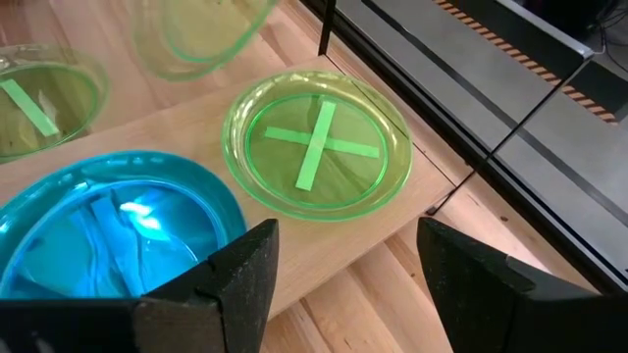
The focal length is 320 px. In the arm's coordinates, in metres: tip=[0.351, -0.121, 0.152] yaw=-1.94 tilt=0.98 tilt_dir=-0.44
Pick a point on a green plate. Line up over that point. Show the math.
Green plate: pixel (317, 145)
Where the gripper would land: (312, 324)
Offset right in the picture ~ -0.002 m
Offset up in the picture ~ 0.134 m
Picture right, in the arm's axes = (cos(yaw), sin(yaw)) = (cos(-1.94), sin(-1.94)) = (-0.361, -0.933)
Picture up, in the arm's axes = (-sin(yaw), cos(yaw)) = (0.933, -0.361)
Move = offset right * picture right + offset up * picture up = -0.002 * (-0.361, -0.933) + 0.134 * (0.933, -0.361) = (0.126, -0.047) m
New position = tip + move = (0.351, -0.121) + (0.126, -0.047) = (0.477, -0.168) m
Distance to move = sqrt(0.126**2 + (-0.047)**2) = 0.134 m
Lined up before the move (within 0.02 m)? 0.134 >= 0.02, so no
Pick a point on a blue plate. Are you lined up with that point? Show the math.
Blue plate: pixel (116, 224)
Where the gripper would land: (312, 324)
Offset right in the picture ~ -0.141 m
Offset up in the picture ~ 0.052 m
Picture right, in the arm's axes = (cos(yaw), sin(yaw)) = (cos(-1.94), sin(-1.94)) = (-0.361, -0.933)
Picture up, in the arm's axes = (-sin(yaw), cos(yaw)) = (0.933, -0.361)
Move = offset right * picture right + offset up * picture up = -0.141 * (-0.361, -0.933) + 0.052 * (0.933, -0.361) = (0.099, 0.113) m
New position = tip + move = (0.351, -0.121) + (0.099, 0.113) = (0.450, -0.008) m
Distance to move = sqrt(0.099**2 + 0.113**2) = 0.150 m
Lined up (within 0.02 m)? 0.150 >= 0.02, so no
